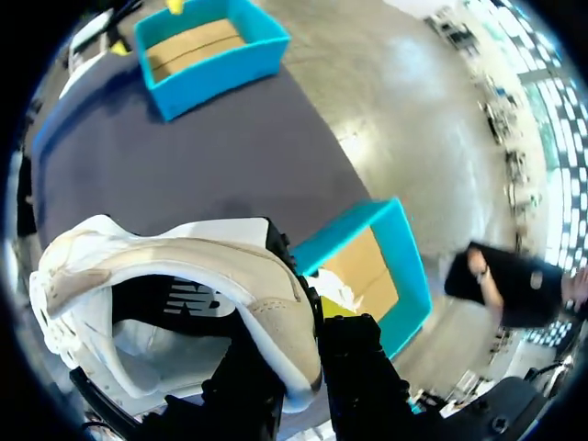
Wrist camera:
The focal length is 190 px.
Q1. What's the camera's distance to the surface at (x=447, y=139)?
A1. 201.3 centimetres.

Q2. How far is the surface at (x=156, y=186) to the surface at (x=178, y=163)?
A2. 7.1 centimetres.

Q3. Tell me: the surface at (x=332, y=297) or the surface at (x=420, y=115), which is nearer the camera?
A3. The surface at (x=332, y=297).

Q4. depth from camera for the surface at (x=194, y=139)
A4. 33.8 centimetres.

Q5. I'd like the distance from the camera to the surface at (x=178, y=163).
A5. 33.0 centimetres.

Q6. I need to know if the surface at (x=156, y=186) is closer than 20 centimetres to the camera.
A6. No.

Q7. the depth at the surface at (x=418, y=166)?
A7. 170.9 centimetres.

